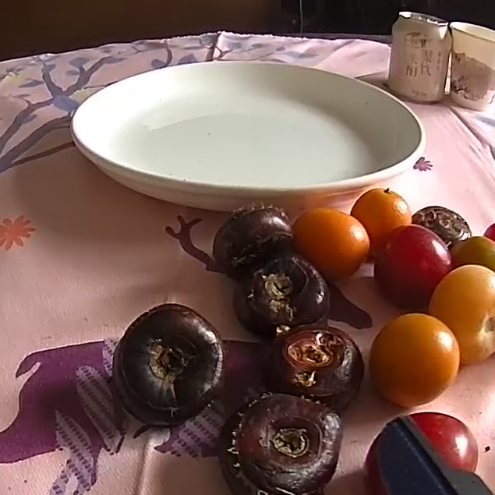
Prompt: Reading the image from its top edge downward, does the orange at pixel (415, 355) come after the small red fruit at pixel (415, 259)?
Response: yes

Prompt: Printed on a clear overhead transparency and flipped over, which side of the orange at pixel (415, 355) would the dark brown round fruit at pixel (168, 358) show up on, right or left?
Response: right

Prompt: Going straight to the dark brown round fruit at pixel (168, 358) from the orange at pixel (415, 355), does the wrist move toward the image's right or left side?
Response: left

